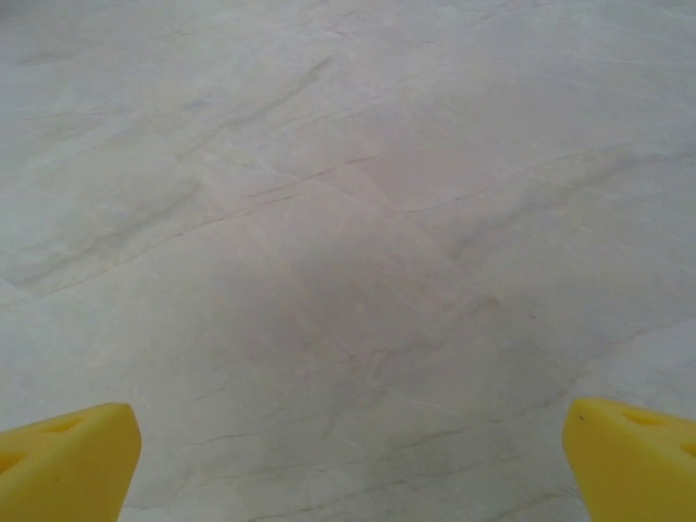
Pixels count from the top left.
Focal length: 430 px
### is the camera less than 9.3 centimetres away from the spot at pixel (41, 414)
Nope

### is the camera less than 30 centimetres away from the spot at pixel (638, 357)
Yep

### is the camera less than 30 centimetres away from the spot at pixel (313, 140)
Yep

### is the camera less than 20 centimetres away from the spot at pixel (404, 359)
Yep

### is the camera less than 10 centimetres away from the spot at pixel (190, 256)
Nope

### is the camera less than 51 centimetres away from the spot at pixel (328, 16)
Yep

